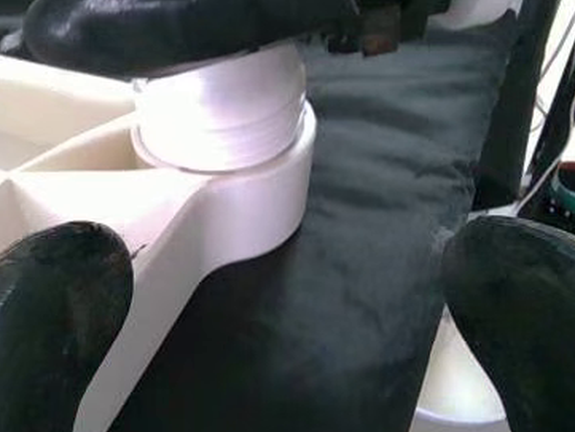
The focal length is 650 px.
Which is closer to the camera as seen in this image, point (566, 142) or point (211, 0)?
point (211, 0)

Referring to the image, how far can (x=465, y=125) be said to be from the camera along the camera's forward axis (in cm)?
27.0

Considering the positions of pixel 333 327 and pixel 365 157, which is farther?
pixel 365 157

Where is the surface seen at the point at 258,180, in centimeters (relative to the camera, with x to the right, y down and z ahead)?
(-0.8, -1.0, 18.7)

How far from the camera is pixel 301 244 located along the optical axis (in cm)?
21.7

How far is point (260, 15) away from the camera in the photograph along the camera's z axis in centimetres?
11.8

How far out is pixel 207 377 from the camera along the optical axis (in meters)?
0.18

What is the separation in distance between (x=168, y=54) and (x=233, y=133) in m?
0.06

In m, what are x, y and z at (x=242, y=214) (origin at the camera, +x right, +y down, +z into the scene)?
(-0.014, -0.001, 0.193)

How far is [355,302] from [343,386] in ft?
0.10

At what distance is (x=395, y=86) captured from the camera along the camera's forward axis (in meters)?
0.29

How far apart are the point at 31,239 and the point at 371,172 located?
6.65 inches

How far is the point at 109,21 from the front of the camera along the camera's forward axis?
4.42 inches

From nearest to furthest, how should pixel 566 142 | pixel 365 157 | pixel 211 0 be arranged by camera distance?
pixel 211 0 < pixel 365 157 < pixel 566 142

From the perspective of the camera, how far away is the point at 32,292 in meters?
0.07

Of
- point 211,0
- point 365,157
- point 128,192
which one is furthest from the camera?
point 365,157

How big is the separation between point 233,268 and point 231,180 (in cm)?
3.8

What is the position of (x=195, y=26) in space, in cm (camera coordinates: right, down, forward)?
(-1.6, -3.4, 11.4)

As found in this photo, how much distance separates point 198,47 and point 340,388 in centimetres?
10.2

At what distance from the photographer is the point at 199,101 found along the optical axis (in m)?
0.17

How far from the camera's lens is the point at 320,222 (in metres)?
0.22

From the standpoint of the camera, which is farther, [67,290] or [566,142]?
[566,142]

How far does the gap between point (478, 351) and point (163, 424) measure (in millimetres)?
101
